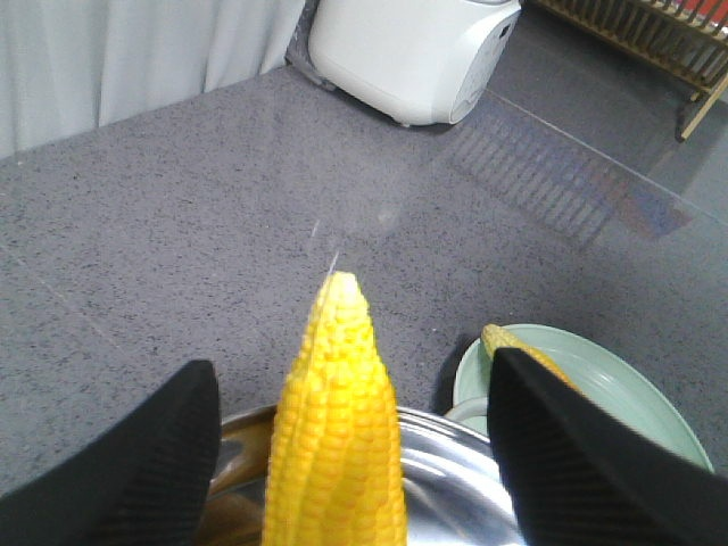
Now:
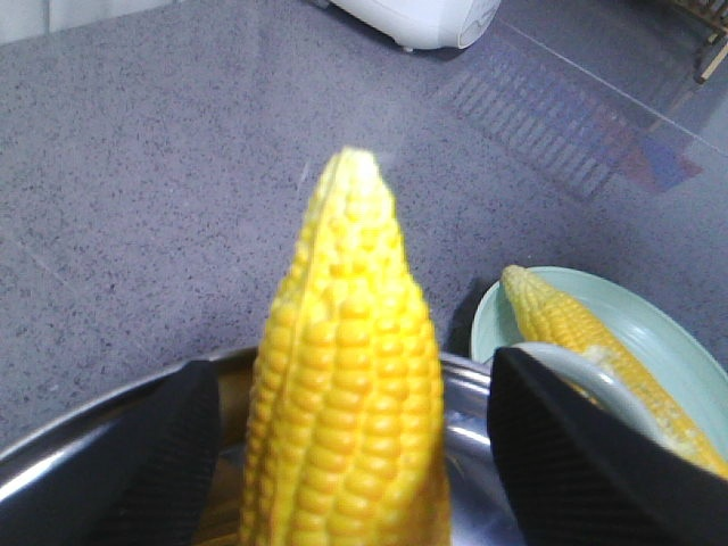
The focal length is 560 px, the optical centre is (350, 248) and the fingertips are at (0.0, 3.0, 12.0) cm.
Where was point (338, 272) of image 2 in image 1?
[329, 357]
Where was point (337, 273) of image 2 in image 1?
[329, 358]
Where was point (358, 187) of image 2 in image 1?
[344, 299]
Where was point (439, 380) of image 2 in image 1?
[396, 429]
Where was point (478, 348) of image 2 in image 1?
[460, 396]
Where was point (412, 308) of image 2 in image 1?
[378, 380]
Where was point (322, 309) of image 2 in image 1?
[319, 382]
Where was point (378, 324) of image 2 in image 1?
[354, 392]
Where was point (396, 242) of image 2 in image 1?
[367, 336]
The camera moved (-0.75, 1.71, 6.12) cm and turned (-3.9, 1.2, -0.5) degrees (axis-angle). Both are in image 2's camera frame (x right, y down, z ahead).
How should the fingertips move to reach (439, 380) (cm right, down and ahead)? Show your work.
In image 1: (396, 429)
Lens distortion: small
Corrected for the turn = (396, 429) rotated by (3.9, -1.2, 0.5) degrees = (382, 388)
Parallax in x = 382 - 439 = -57 px
Pixels from centre = 382 - 350 = 32 px
Depth = (focal length * move right - pixels from centre * move ahead) / parallax = (560 * (-0.75) - 32 * 6.12) / (-57) = (-420 - 195.84) / (-57) = -615.84 / (-57) = 10.8 cm
Right of the camera = (x - centre x) * depth / focal length = (439 - 350) * 10.8 / 560 = 1.7 cm
Down from the camera = (y - centre y) * depth / focal length = (380 - 248) * 10.8 / 560 = 2.5 cm
From the fingertips = (right, down, depth) - fingertips = (1.7, 2.5, 10.8) - (0.0, 3.0, 12.0) = (1.7, -0.5, -1.2) cm
Between the fingers? yes
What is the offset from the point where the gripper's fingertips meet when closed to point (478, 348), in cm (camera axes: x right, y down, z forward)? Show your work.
In image 1: (460, 396)
Lens distortion: small
Corrected for the turn = (460, 396) rotated by (3.9, -1.2, 0.5) degrees = (445, 356)
Parallax in x = 445 - 478 = -33 px
Pixels from centre = 445 - 350 = 95 px
Depth = (focal length * move right - pixels from centre * move ahead) / parallax = (560 * (-0.75) - 95 * 6.12) / (-33) = (-420 - 581.4) / (-33) = -1001.4 / (-33) = 30.3 cm
Right of the camera = (x - centre x) * depth / focal length = (478 - 350) * 30.3 / 560 = 6.9 cm
Down from the camera = (y - centre y) * depth / focal length = (348 - 248) * 30.3 / 560 = 5.4 cm
From the fingertips = (right, down, depth) - fingertips = (6.9, 5.4, 30.3) - (0.0, 3.0, 12.0) = (6.9, 2.4, 18.3) cm
Between the fingers? no
